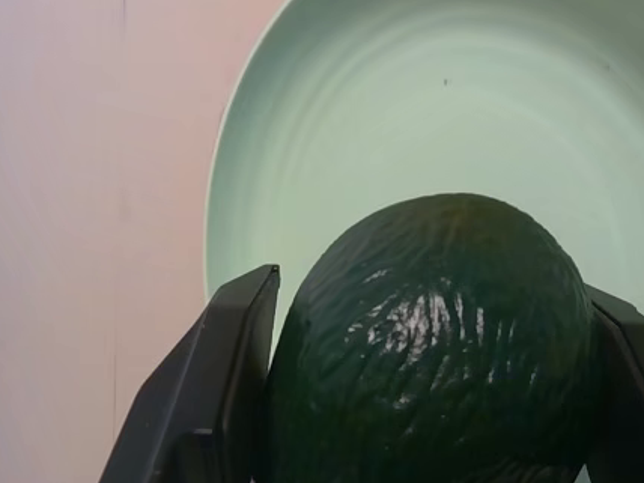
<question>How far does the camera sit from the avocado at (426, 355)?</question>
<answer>roughly 8.2 cm</answer>
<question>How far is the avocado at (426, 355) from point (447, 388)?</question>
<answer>roughly 0.5 cm</answer>
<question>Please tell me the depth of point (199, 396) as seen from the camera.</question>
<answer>roughly 8.5 cm</answer>
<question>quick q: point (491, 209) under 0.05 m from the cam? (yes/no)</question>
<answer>no</answer>
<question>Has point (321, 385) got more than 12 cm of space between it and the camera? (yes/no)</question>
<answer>no</answer>
